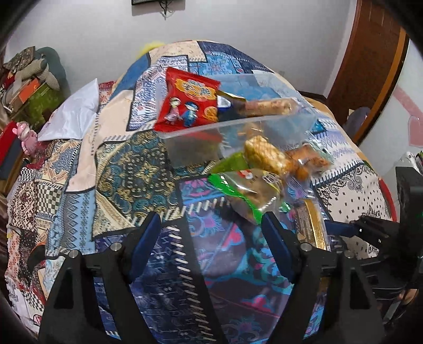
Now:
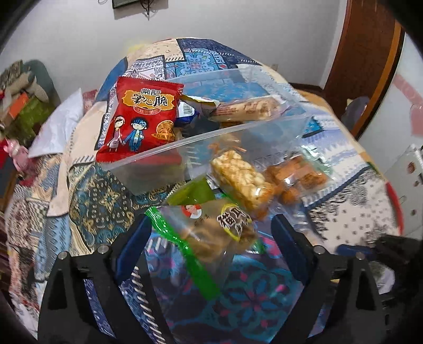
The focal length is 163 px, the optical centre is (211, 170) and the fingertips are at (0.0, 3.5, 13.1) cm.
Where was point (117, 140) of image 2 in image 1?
[175, 115]
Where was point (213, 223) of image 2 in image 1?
[261, 181]
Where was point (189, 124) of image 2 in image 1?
[222, 115]
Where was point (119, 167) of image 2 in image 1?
[174, 137]
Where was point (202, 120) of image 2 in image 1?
[232, 112]
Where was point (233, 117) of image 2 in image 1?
[259, 111]
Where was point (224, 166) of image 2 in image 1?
[255, 146]
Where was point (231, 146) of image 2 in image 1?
[257, 134]
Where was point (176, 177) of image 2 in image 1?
[211, 155]
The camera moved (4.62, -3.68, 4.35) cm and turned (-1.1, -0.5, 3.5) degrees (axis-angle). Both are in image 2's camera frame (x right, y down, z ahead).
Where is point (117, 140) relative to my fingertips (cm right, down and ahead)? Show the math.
Same point in image 1: (175, 115)
Lens distortion: too large to triangulate
Estimated depth ≈ 13.9 cm
Right of the camera ≈ -9.3 cm
Down from the camera ≈ -3.0 cm
From the fingertips = (right, down, depth) - fingertips = (-9.3, -3.0, 13.9) - (0.0, 3.5, 13.1) = (-9.3, -6.5, 0.8) cm
Would the fingertips close on that exact spot? no
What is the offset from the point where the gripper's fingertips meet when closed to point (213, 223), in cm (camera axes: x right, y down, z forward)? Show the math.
Same point in image 1: (261, 181)
Lens distortion: small
Corrected for the turn = (261, 181) rotated by (1.1, 0.5, -3.5) degrees = (263, 175)
Shift in x = 263 - 213 = 50 px
Pixels from centre = 263 - 211 = 52 px
Depth = (focal length · move right - pixels from centre · move ahead) / shift = (163 · 4.62 - 52 · 4.35) / 50 = (753.06 - 226.2) / 50 = 526.86 / 50 = 10.5 cm
Right of the camera = (x - centre x) · depth / focal length = (213 - 211) · 10.5 / 163 = 0.1 cm
Down from the camera = (y - centre y) · depth / focal length = (223 - 170) · 10.5 / 163 = 3.4 cm
From the fingertips = (right, down, depth) - fingertips = (0.1, 3.4, 10.5) - (0.0, 3.5, 13.1) = (0.1, -0.1, -2.6) cm
Would the fingertips close on that exact spot? yes
